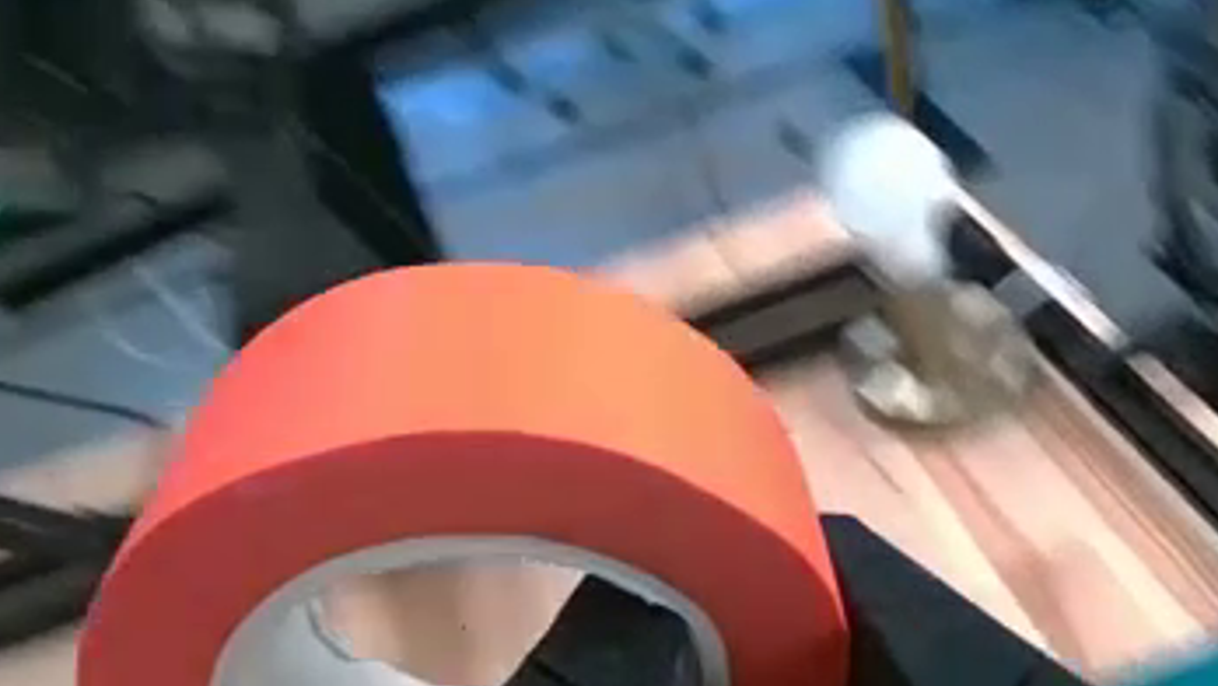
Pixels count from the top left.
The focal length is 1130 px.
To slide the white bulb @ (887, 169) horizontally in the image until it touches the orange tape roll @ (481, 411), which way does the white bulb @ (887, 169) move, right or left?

left

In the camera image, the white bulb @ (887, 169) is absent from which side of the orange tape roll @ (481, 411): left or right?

left

